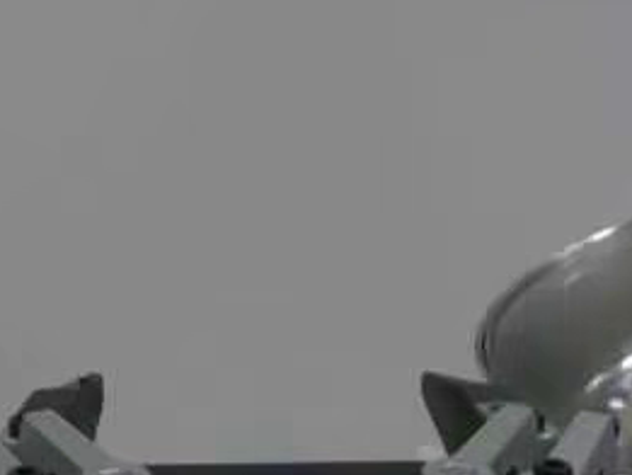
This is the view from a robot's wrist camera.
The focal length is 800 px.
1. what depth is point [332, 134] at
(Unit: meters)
0.601
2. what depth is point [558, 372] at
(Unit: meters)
0.409
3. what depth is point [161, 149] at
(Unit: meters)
0.579
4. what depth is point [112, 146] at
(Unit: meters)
0.572
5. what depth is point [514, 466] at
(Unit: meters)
0.181
